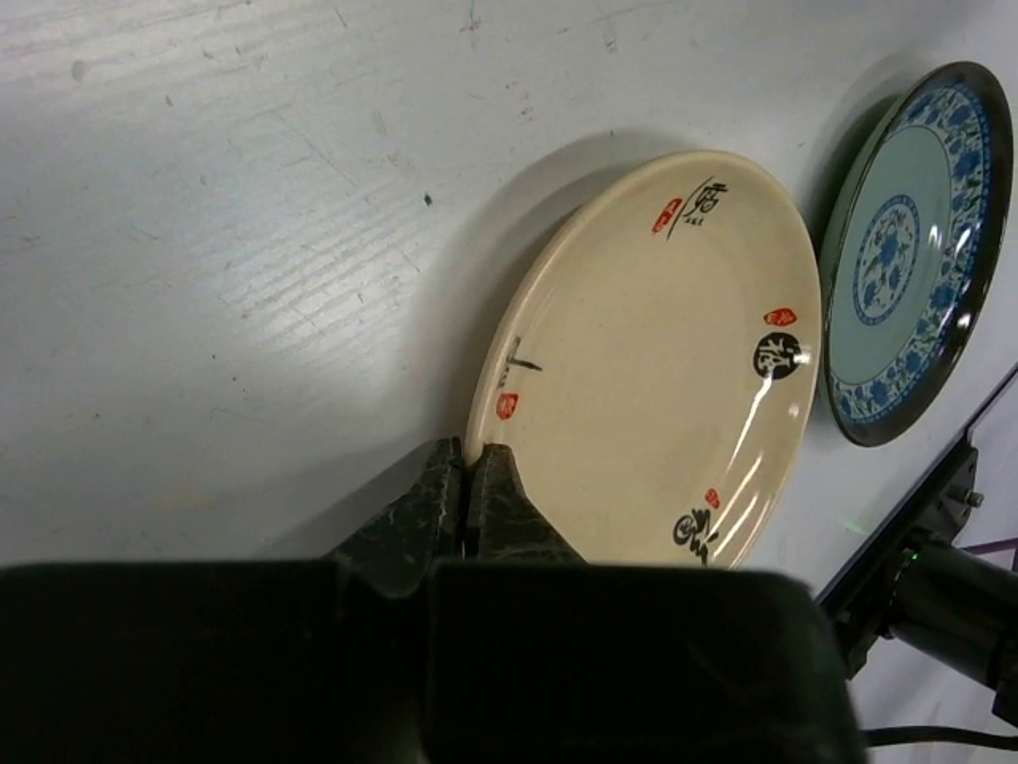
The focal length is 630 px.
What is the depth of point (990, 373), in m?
0.39
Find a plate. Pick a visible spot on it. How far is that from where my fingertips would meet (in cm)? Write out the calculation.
Where the fingertips would meet: pixel (474, 458), depth ≈ 14.9 cm
Plate: pixel (913, 237), depth ≈ 27.0 cm
Forward = object depth − fingertip depth = 27.0 − 14.9 = 12.1 cm
Right of the fingertips ≈ 18.7 cm
Down from the fingertips ≈ -8.2 cm
Total distance = √(forward² + right² + down²) = √(12.1² + 18.7² + (-8.2)²) = 23.7 cm
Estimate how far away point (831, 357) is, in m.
0.25
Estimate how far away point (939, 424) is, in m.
0.36
